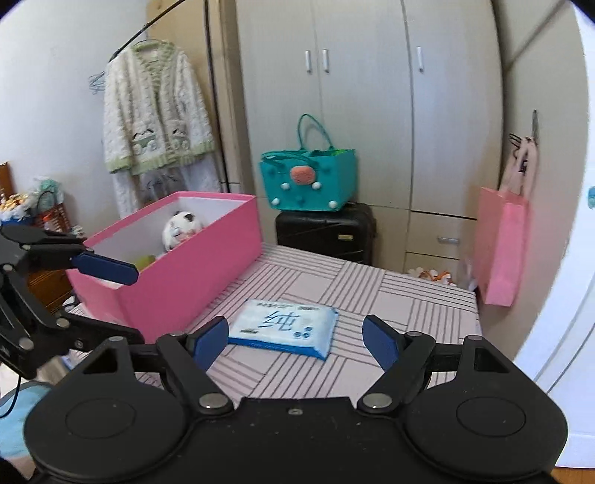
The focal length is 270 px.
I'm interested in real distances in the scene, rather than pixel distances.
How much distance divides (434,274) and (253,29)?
4.312 feet

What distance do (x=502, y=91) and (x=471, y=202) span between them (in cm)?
46.5

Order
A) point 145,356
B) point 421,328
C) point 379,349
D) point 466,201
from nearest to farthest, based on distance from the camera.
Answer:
point 145,356, point 379,349, point 421,328, point 466,201

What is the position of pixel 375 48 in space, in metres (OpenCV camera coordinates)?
(0.295, -0.762, 0.756)

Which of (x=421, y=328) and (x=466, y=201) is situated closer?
(x=421, y=328)

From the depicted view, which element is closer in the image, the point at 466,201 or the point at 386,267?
the point at 466,201

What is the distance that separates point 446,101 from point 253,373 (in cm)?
101.4

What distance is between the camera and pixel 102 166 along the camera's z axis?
1.370 m

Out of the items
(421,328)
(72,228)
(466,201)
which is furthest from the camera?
(72,228)

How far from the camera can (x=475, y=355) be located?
0.231 ft

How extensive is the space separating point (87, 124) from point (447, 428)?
1.911 meters

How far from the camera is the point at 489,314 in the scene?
2.280 ft

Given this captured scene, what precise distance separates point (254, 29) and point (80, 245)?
119.0cm

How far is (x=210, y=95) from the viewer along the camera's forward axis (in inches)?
46.03

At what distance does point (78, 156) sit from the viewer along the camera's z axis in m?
1.208

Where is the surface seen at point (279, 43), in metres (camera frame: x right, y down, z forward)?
(-0.062, -0.875, 0.873)

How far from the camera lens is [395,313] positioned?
345 mm

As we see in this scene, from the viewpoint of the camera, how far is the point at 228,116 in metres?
1.248

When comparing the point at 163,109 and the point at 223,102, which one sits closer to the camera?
the point at 163,109

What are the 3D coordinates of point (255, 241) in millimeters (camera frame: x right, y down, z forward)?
(-67, -30, 473)

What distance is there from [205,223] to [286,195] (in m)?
0.519

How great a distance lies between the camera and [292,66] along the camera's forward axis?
35.87 inches

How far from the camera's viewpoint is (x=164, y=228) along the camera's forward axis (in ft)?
1.692
